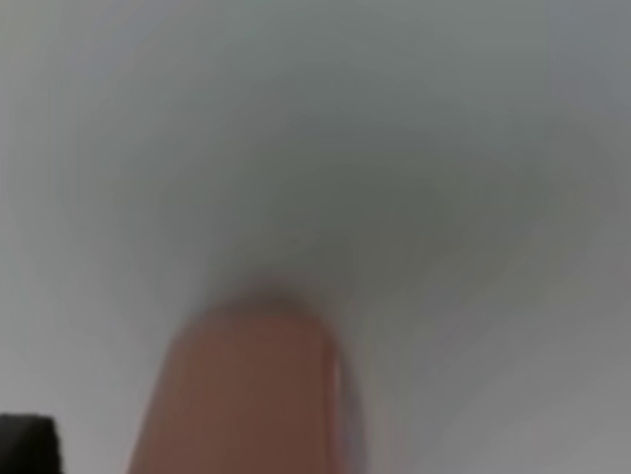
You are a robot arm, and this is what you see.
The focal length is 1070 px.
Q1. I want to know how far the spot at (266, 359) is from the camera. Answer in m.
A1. 0.148 metres

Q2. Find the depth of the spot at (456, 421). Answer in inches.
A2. 6.9 inches

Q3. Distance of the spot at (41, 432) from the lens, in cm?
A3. 11.5 centimetres

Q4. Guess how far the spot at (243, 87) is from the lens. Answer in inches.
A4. 6.3 inches

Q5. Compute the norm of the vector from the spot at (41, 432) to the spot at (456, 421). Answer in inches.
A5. 3.2 inches

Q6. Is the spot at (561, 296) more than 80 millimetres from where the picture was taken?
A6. Yep

